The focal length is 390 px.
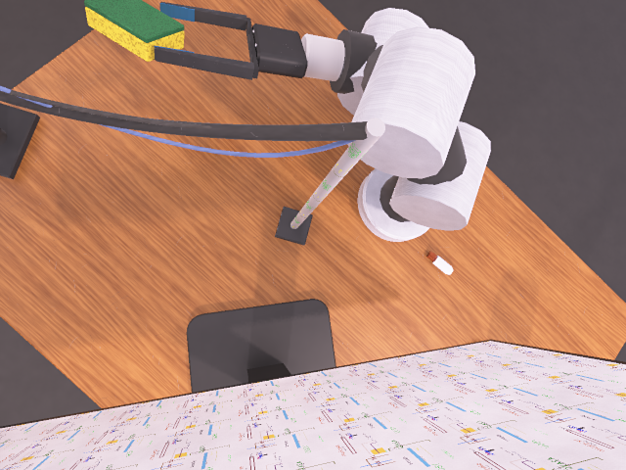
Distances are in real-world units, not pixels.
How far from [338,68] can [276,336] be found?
39.7cm

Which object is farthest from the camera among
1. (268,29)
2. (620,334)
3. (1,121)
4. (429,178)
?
(620,334)

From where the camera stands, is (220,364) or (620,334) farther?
(620,334)

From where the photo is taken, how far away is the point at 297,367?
1.977 ft

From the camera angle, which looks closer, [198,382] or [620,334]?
[198,382]

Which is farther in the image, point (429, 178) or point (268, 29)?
point (268, 29)

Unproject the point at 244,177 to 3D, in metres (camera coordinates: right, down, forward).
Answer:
(-0.113, -0.094, 0.642)

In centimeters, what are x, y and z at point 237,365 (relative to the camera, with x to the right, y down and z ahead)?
(-11.4, 19.6, 58.6)

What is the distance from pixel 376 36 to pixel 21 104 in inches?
16.34

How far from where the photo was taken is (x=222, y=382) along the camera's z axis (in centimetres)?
57.9

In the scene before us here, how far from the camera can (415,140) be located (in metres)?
0.366

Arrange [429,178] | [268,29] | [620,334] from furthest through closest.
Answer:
[620,334]
[268,29]
[429,178]

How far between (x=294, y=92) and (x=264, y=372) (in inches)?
18.21

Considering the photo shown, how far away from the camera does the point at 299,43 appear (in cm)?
50.7

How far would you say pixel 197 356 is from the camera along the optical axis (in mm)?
577

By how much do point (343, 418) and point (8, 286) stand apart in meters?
0.527

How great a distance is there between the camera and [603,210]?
1.546 metres

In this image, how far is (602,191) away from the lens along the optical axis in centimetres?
155.8

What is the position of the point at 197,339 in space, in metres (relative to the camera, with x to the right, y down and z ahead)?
(-0.172, 0.155, 0.581)

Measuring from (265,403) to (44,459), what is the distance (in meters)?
0.170

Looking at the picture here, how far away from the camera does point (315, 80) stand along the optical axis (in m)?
0.693

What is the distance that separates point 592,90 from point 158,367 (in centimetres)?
191.6

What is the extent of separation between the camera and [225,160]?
0.640 m
